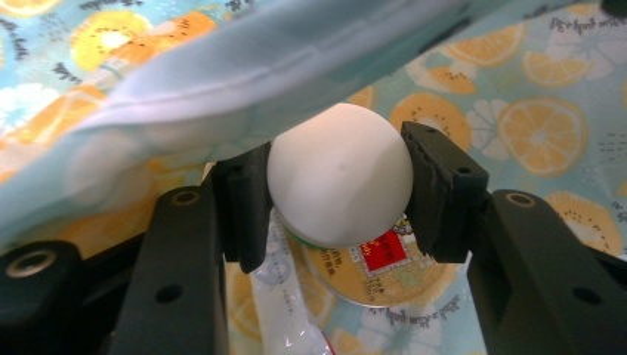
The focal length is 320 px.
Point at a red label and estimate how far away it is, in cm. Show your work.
Location: (385, 256)
Endpoints: (364, 259), (401, 243)
Span in pixels = sqrt((401 - 364)**2 + (259 - 243)**2) = 40 px
True span ~ 1.8 cm
Distance = focal length * true span / span in pixels = 320 * 1.8 / 40 = 14.4 cm
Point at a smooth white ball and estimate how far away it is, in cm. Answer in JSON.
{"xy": [337, 178], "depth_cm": 7.9}
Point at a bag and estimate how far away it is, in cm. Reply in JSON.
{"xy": [224, 76], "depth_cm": 5.5}
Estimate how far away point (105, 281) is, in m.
0.07
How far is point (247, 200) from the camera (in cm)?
7.5
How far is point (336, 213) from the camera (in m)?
0.08
